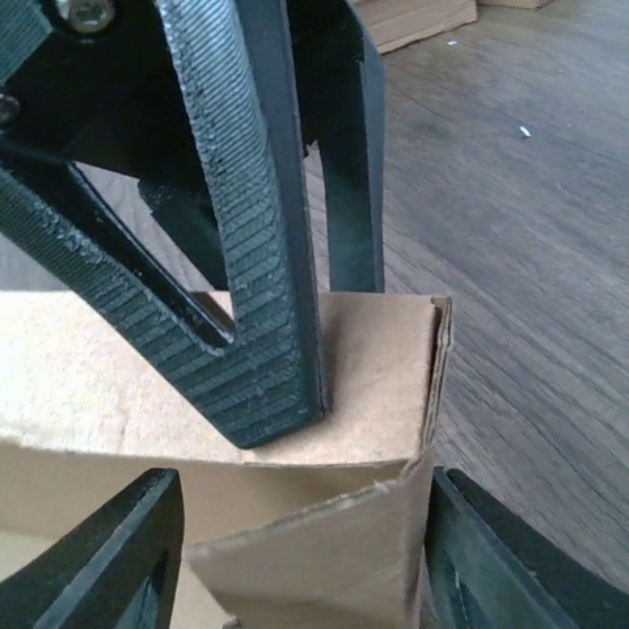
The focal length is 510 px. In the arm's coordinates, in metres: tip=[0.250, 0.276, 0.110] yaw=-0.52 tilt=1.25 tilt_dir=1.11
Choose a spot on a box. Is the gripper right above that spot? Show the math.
Box: at (21, 413)
Spot straight below the gripper: (302, 499)
Offset right in the picture ~ -0.051 m
Offset up in the picture ~ 0.011 m
Picture right, in the arm's axes = (cos(yaw), sin(yaw)) = (cos(-0.52), sin(-0.52)) = (0.868, -0.497)
Picture up, in the arm's axes = (-sin(yaw), cos(yaw)) = (0.497, 0.868)
Move = offset right * picture right + offset up * picture up = -0.051 * (0.868, -0.497) + 0.011 * (0.497, 0.868) = (-0.039, 0.035) m
Goal = tip + move = (0.250, 0.276) + (-0.039, 0.035) = (0.211, 0.311) m
Distance to move = sqrt((-0.039)**2 + 0.035**2) = 0.052 m
Lined up (within 0.02 m)? 0.052 >= 0.02, so no
